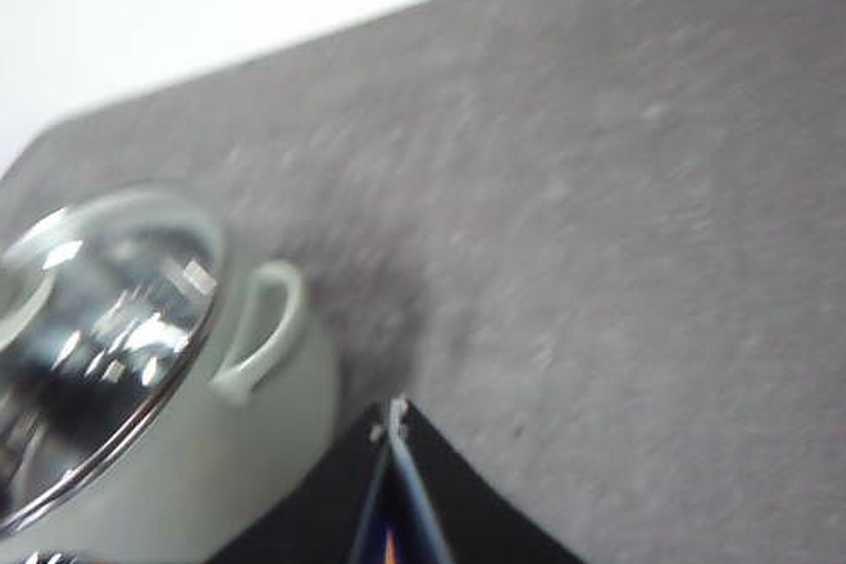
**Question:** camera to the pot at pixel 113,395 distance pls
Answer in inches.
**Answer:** 19.3

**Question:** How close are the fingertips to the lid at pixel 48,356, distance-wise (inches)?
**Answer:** 16.2

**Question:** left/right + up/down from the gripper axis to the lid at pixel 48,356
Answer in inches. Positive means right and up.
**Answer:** (-8.4, -6.0)

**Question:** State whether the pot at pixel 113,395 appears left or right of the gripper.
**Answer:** left

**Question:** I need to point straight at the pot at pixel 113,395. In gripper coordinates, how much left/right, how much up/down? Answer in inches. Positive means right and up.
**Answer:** (-6.9, -7.0)

